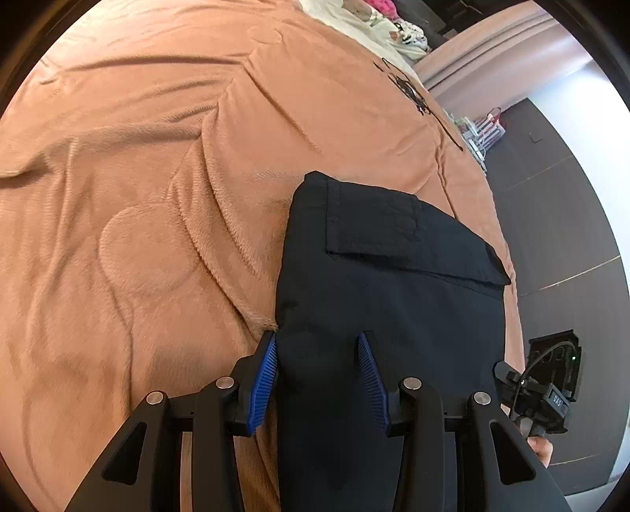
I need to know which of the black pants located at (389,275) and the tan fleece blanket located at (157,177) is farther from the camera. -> The black pants
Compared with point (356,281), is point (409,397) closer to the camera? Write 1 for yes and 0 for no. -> 1
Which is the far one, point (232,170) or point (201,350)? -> Point (232,170)
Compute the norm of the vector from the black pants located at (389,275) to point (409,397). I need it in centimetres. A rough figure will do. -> 8 cm
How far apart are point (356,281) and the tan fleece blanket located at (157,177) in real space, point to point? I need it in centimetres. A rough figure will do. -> 12 cm
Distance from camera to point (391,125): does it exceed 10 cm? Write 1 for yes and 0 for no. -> 1
